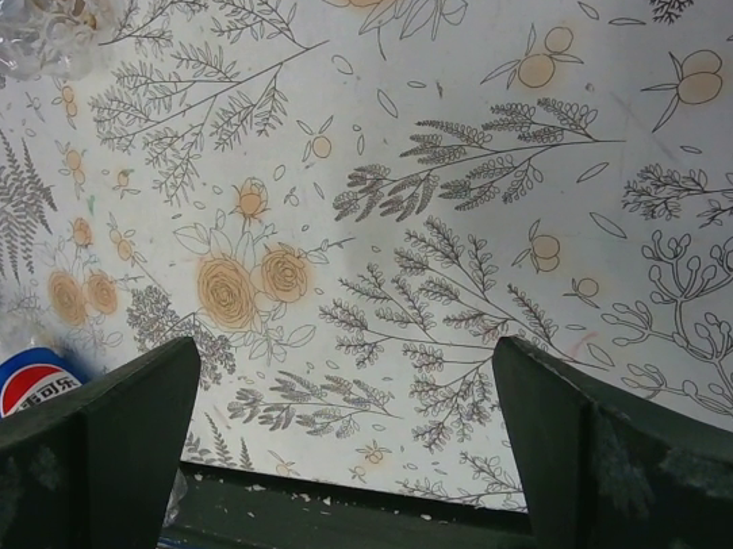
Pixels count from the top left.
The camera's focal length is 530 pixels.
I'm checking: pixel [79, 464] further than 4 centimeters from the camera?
yes
